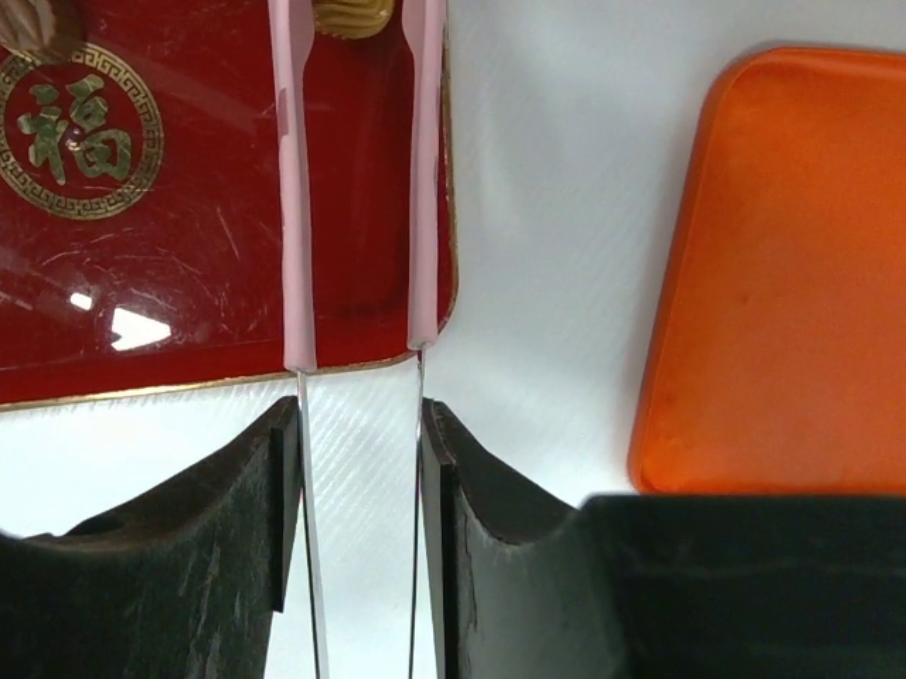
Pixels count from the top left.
[request] Left/right offset of the red tray located at <19, 265> with respect to the end effector? A rough figure will do. Write numbers in words.
[reply] Twelve centimetres left.
[request] How far must I push the gripper forward so the fingertips line up with the red tray located at <19, 265>? A rough figure will do. Write numbers in words.
[reply] Seven centimetres.
